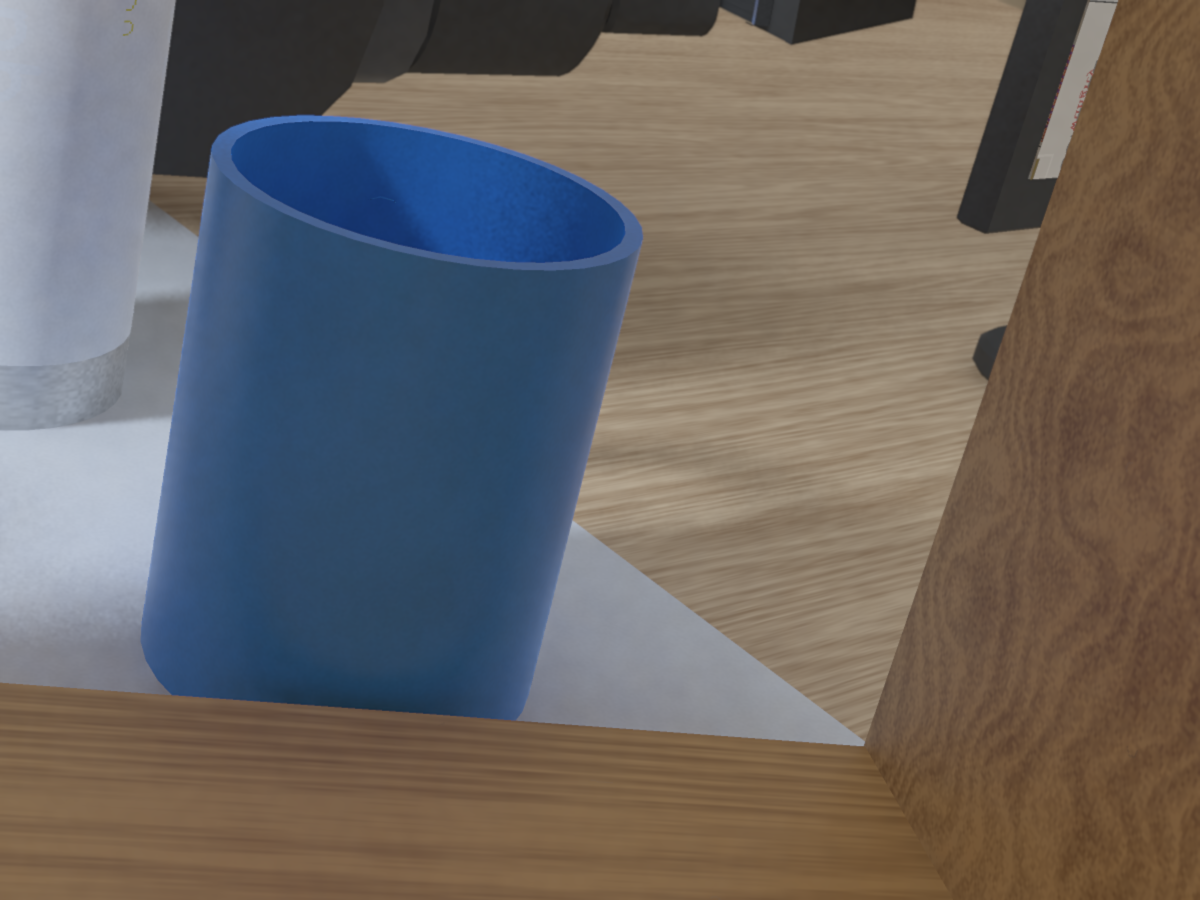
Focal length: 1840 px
Q: The mug — real length? A rough figure will do. Write numbers in words.
A: Eleven centimetres
Q: How about the mug, does it exceed 3 centimetres across? Answer yes or no.
A: Yes
